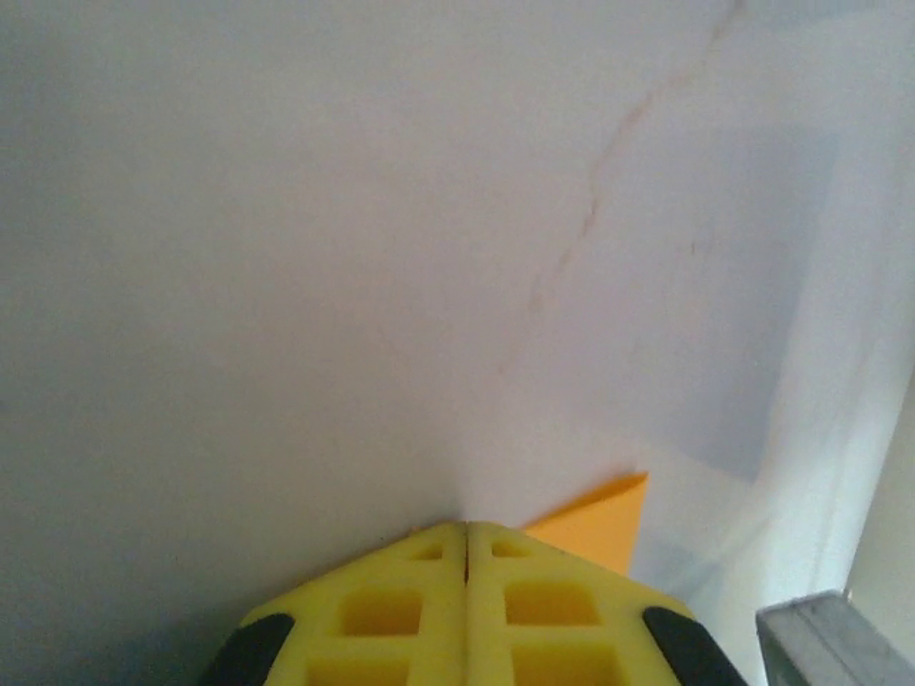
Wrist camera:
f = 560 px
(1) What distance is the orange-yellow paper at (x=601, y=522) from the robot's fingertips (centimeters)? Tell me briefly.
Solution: The Euclidean distance from the gripper fingertips to the orange-yellow paper at (x=601, y=522) is 4.4 cm.
